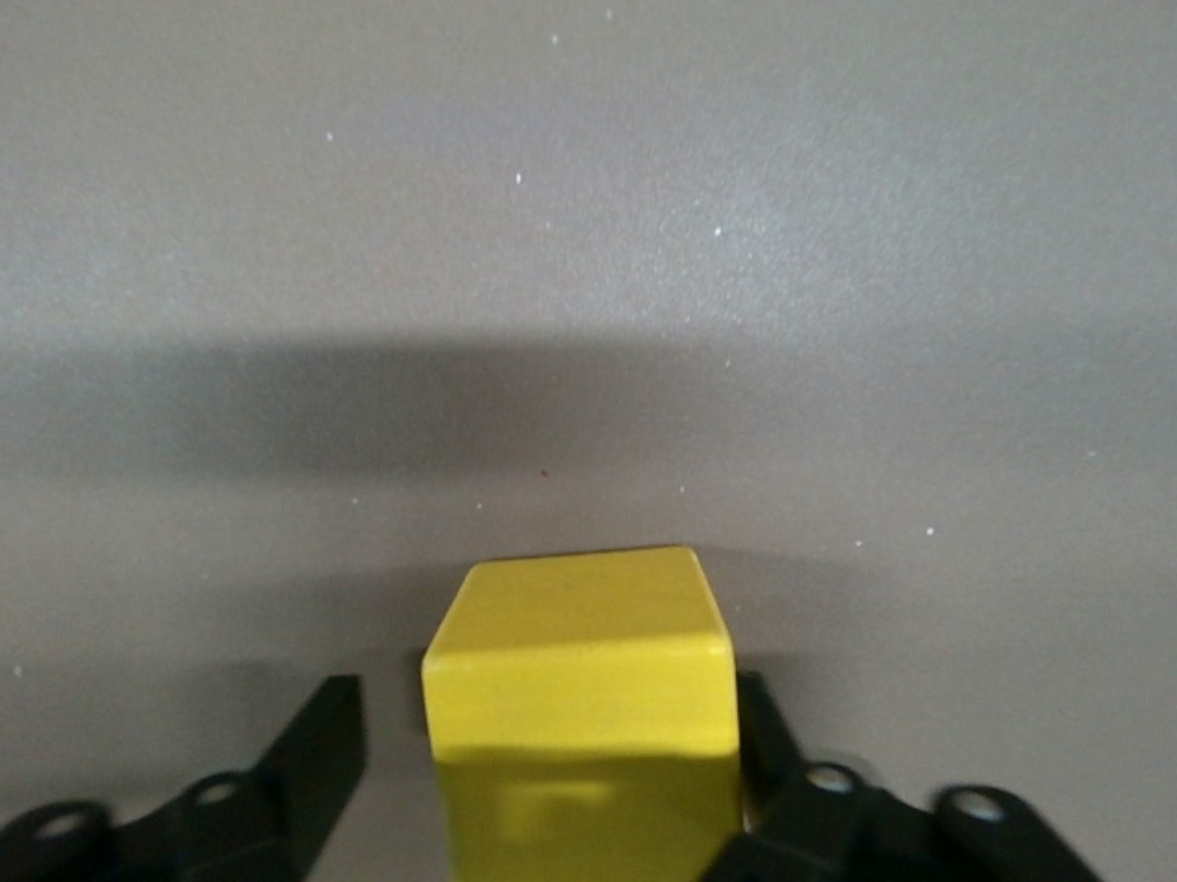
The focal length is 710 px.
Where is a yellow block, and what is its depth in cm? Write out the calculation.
Position in the image: (578, 671)
Edges: (431, 734), (734, 709)
Size in pixels = √((734 − 431)² + (734 − 709)²) = 304 px
True size ≈ 4.8 cm
Depth = focal length × true size ÷ size in pixels = 710 × 4.8 ÷ 304 = 11.2 cm
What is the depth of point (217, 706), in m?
0.162
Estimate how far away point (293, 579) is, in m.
0.157
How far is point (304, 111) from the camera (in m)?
0.143
